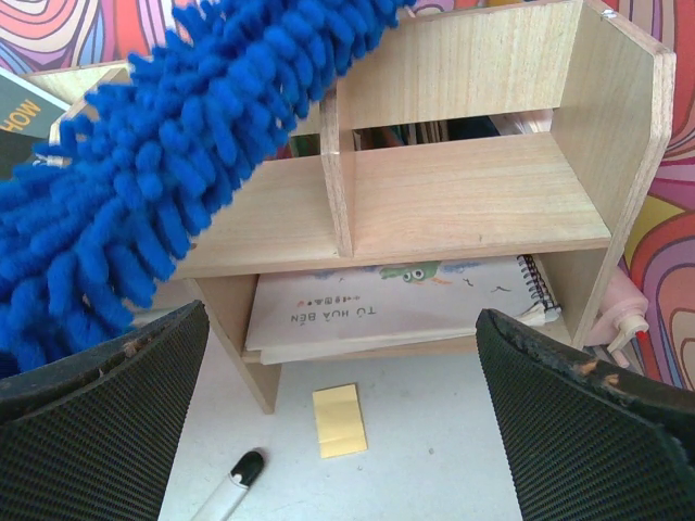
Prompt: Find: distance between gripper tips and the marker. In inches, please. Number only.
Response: 14.9

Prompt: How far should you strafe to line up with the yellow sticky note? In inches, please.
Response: left by 0.3

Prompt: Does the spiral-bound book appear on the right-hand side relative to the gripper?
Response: yes

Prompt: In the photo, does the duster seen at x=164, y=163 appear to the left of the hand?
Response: yes

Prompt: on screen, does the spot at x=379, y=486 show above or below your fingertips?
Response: below

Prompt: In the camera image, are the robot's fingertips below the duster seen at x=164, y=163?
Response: yes

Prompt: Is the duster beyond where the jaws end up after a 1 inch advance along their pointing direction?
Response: yes

